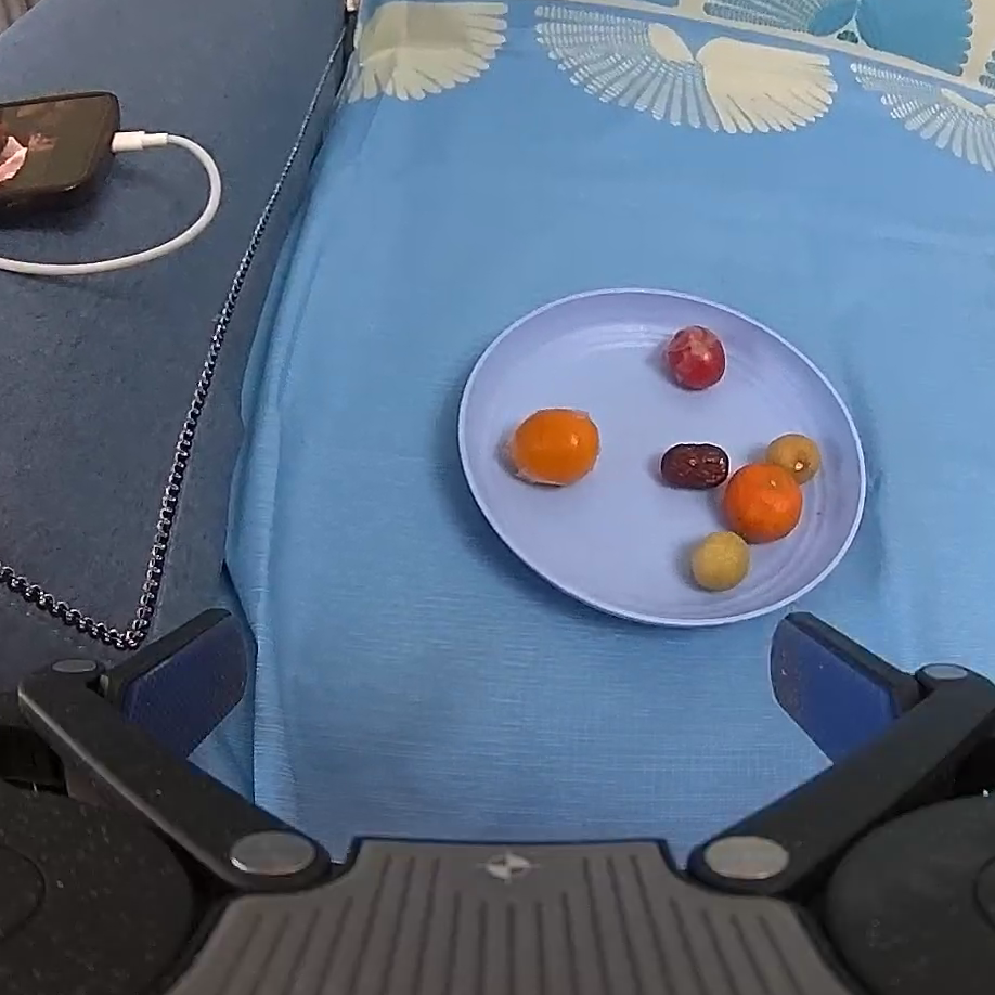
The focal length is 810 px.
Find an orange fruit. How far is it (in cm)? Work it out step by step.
Location: (763, 494)
Opposite edges: (763, 463), (763, 541)
Apparent span = 541 - 463 = 78 px
Physical span ≈ 3.5 cm
Depth = focal length * physical span / apparent span = 810 * 3.5 / 78 = 36.3 cm
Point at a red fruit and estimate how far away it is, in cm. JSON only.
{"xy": [690, 352], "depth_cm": 40.2}
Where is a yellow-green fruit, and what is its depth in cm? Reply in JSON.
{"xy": [721, 558], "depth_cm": 33.8}
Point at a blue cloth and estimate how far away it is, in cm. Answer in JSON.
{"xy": [443, 695], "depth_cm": 30.9}
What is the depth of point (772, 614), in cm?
33.5
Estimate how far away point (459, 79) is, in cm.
61.0
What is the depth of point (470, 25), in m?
0.630
